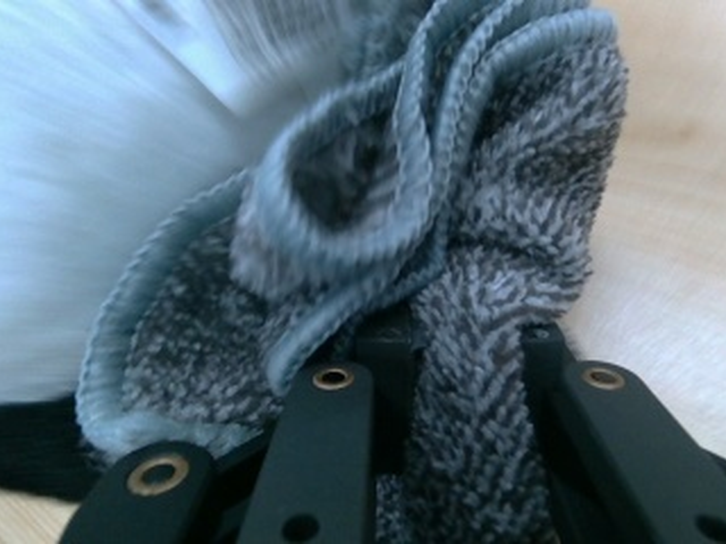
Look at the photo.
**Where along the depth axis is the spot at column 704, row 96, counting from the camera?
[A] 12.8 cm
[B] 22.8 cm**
[A] 12.8 cm

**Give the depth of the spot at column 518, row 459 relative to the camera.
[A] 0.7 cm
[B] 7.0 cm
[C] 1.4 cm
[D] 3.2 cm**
[B] 7.0 cm

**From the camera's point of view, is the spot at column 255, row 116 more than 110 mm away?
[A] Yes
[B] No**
[B] No

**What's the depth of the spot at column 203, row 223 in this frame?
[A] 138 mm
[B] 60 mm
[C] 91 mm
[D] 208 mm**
[C] 91 mm

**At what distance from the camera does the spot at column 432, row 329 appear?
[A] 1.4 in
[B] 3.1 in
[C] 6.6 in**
[B] 3.1 in

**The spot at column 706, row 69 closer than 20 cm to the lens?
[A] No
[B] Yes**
[B] Yes

